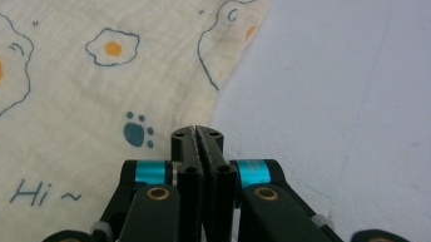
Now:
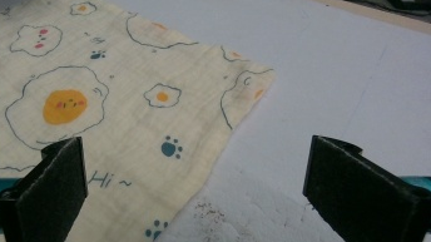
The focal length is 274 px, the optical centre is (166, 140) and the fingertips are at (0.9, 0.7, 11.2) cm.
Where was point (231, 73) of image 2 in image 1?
[208, 5]
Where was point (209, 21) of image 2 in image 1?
out of view
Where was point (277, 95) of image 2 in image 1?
[275, 33]
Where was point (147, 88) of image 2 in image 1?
[89, 37]
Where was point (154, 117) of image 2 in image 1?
[105, 82]
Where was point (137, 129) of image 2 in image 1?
[82, 105]
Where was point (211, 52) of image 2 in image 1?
out of view
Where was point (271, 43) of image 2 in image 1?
out of view
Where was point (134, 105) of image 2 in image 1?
[74, 67]
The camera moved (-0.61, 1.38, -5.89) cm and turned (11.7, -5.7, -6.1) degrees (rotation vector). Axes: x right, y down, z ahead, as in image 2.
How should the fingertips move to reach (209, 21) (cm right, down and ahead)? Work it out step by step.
In image 1: out of view, so can't triangulate
Estimated depth: about 28.2 cm
Right of the camera = (x - centre x) * depth / focal length = (209 - 166) * 28.2 / 274 = 4.4 cm
Down from the camera = (y - centre y) * depth / focal length = (21 - 140) * 28.2 / 274 = -12.2 cm
Offset = (right, down, depth) - fingertips = (4.4, -12.2, 28.2) - (0.9, 0.7, 11.2) = (3.5, -12.9, 17.0) cm
Between the fingers? no
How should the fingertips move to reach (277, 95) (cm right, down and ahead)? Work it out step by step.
In image 1: (275, 33)
Lens distortion: small
Without the rotation = (275, 33) rotated by (-11.7, 5.7, 6.1) degrees = (309, 103)
Shift in x = 309 - 277 = 32 px
Pixels from centre = 309 - 166 = 143 px
Depth = (focal length * move right - pixels from centre * move ahead) / shift = (274 * (-0.61) - 143 * (-5.89)) / 32 = (-167.14 - (-842.27)) / 32 = 675.13 / 32 = 21.1 cm
Right of the camera = (x - centre x) * depth / focal length = (277 - 166) * 21.1 / 274 = 8.5 cm
Down from the camera = (y - centre y) * depth / focal length = (95 - 140) * 21.1 / 274 = -3.5 cm
Offset = (right, down, depth) - fingertips = (8.5, -3.5, 21.1) - (0.9, 0.7, 11.2) = (7.6, -4.2, 9.9) cm
Between the fingers? no
